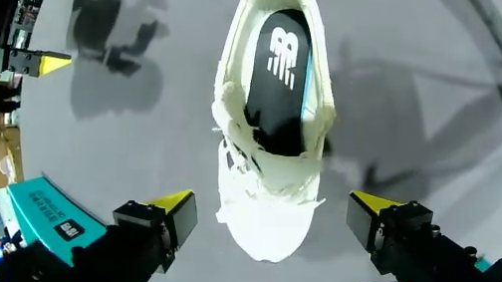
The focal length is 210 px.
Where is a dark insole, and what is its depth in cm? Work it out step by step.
Pixel: (281, 75)
Edge pixels: (251, 79), (307, 84)
Size in pixels = sqrt((307 - 251)^2 + (84 - 79)^2) = 56 px
True size: about 5.4 cm
Depth = focal length * true size / size in pixels = 210 * 5.4 / 56 = 20.2 cm
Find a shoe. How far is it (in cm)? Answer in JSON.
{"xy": [272, 109], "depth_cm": 20.0}
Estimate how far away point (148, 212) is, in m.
0.065
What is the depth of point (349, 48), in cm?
23.6
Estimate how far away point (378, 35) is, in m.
0.234
